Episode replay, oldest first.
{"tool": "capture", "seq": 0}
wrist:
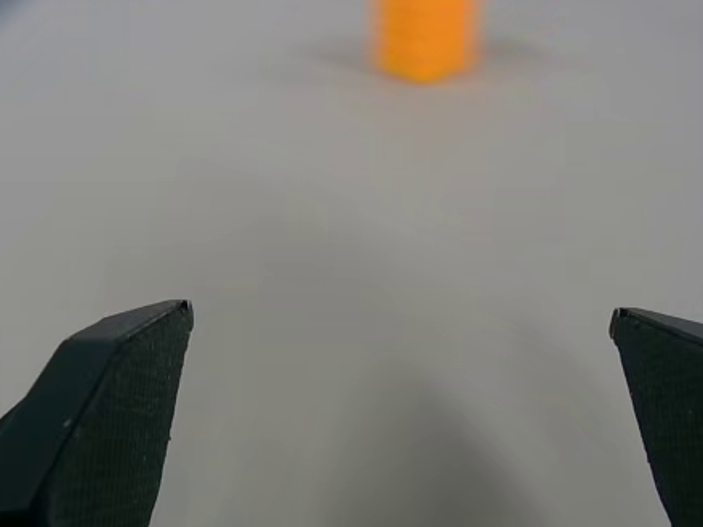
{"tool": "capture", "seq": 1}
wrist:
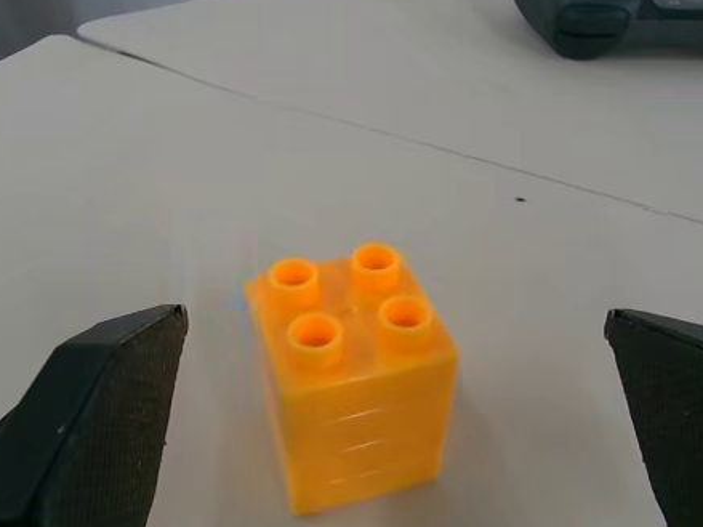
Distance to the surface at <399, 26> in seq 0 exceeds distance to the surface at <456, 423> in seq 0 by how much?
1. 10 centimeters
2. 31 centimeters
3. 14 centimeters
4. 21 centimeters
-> 3. 14 centimeters
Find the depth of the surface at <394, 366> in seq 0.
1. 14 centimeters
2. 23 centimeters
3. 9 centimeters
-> 1. 14 centimeters
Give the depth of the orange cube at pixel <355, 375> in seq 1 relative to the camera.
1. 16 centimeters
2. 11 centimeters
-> 2. 11 centimeters
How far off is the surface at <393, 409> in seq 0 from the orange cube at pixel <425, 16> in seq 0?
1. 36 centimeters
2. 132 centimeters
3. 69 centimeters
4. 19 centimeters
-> 4. 19 centimeters
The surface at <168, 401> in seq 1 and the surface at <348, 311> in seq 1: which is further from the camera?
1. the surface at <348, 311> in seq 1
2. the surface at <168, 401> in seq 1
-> 1. the surface at <348, 311> in seq 1
